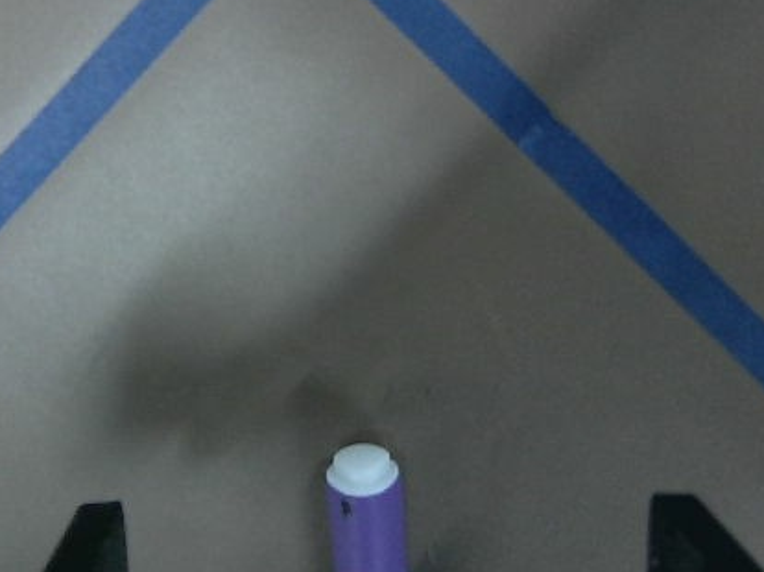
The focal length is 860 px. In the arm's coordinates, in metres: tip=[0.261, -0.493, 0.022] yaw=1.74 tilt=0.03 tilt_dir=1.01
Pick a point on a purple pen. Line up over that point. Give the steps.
Purple pen: pixel (368, 547)
Where the gripper would land: (374, 480)
Error right in the picture: about -0.001 m
Error up in the picture: about -0.014 m
Picture right, in the arm's axes = (cos(yaw), sin(yaw)) = (cos(1.74), sin(1.74)) = (-0.168, 0.986)
Picture up, in the arm's axes = (-sin(yaw), cos(yaw)) = (-0.986, -0.168)
Move = error right * picture right + error up * picture up = -0.001 * (-0.168, 0.986) + (-0.014) * (-0.986, -0.168) = (0.014, 0.001) m
Target = tip + move = (0.261, -0.493) + (0.014, 0.001) = (0.275, -0.492) m
Distance to move = sqrt(0.014^2 + 0.001^2) = 0.014 m
Already lined up (within 0.02 m)? 0.014 < 0.02, so yes
